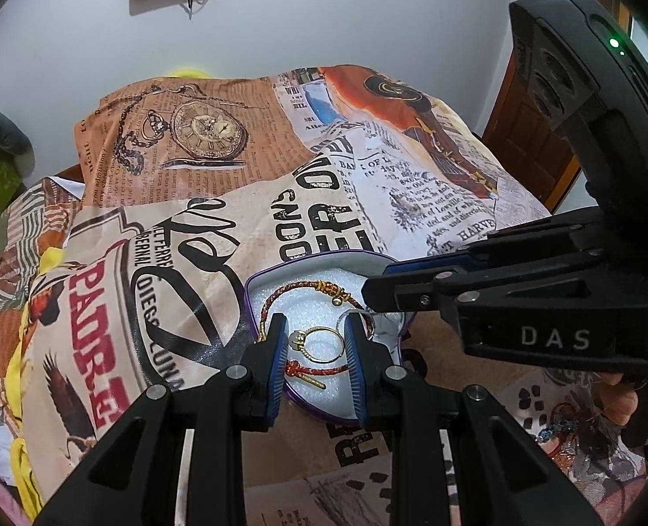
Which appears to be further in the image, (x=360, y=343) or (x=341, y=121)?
(x=341, y=121)

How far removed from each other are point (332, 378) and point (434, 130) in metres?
0.516

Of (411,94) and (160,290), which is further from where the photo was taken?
(411,94)

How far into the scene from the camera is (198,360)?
0.143m

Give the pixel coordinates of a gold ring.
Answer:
[320,343]

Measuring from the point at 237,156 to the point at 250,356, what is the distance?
0.357 meters

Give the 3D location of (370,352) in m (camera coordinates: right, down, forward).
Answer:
(0.017, 0.032, 0.093)

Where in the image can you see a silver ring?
(338, 322)

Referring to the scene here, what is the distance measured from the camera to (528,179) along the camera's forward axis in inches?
56.44

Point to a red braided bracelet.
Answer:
(293,288)

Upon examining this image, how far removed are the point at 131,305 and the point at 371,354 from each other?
15.3cm

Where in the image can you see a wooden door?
(532, 117)

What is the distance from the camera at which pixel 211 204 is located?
0.266 m

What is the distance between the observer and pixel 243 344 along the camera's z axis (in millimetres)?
156

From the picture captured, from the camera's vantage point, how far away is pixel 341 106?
50.6 centimetres

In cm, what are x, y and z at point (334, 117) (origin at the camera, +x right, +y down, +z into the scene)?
(2.2, -29.1, 48.3)

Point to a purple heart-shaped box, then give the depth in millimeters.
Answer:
(259, 280), 146 millimeters

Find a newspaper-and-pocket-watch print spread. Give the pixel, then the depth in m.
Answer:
(204,134), 0.344 m

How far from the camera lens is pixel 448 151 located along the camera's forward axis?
1.382 ft

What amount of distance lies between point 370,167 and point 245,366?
252 millimetres

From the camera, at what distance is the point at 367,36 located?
3.216ft

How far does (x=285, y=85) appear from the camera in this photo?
0.541 metres

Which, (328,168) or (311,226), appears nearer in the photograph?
(311,226)
